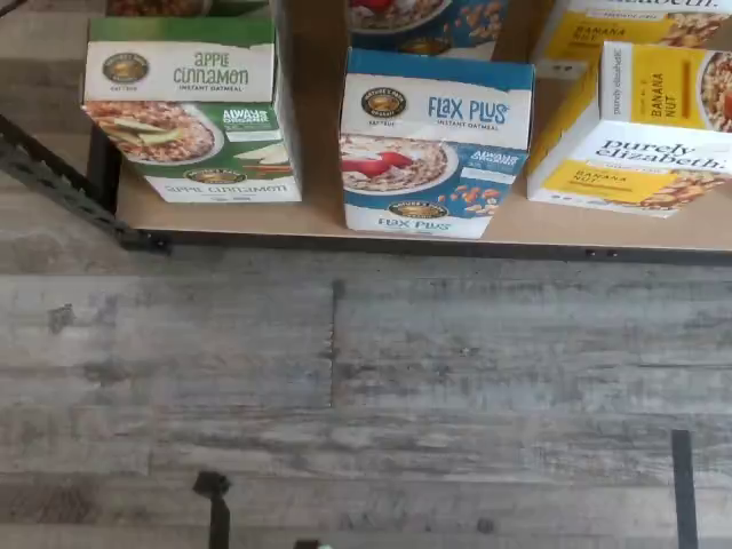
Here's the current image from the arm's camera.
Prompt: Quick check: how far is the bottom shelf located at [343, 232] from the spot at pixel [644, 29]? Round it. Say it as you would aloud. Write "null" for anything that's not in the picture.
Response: Twelve inches.

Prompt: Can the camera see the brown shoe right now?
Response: No.

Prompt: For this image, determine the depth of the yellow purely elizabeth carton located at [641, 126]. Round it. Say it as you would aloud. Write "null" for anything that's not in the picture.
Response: Eighteen inches.

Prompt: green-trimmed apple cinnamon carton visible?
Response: Yes.

